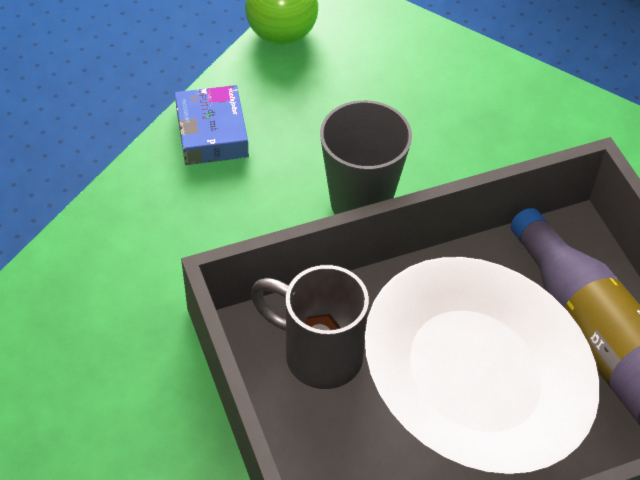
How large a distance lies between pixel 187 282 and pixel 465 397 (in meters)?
0.24

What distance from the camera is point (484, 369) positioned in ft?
3.08

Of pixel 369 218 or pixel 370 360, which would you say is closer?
pixel 370 360

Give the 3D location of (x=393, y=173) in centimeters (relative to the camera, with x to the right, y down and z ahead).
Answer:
(6.4, -5.8, 103.3)

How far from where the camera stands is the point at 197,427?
0.97 metres

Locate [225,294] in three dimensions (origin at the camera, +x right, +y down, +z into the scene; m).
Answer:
(-0.081, 0.047, 1.020)

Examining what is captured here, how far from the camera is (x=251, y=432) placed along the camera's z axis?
2.894 ft

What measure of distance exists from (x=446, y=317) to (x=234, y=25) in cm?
132.8

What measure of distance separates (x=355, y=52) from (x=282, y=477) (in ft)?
1.59

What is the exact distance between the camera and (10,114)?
6.677 ft

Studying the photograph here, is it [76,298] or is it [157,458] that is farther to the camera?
[76,298]

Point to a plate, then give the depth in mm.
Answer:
[482, 365], 940 mm

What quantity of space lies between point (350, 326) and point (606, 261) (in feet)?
0.92

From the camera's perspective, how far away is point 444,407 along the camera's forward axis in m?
0.91

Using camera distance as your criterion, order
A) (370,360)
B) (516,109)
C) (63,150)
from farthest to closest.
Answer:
1. (63,150)
2. (516,109)
3. (370,360)

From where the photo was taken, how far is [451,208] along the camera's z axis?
1043 mm

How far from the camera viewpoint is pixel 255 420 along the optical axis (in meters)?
0.89

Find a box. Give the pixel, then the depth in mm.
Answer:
(211, 125), 1133 mm

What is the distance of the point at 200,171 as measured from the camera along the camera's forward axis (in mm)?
1132
